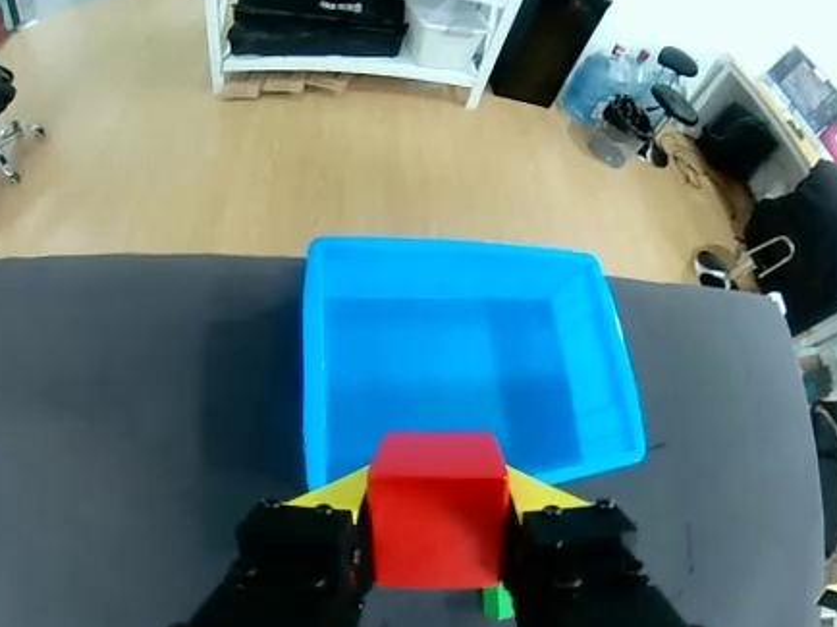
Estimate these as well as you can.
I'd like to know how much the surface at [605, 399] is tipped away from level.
~88°.
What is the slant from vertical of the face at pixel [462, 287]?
~6°.
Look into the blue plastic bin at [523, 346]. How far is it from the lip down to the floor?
~0.07m.
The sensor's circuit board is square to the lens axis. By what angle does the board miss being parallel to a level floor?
~29°.
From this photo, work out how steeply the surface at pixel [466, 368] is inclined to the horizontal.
~4°.
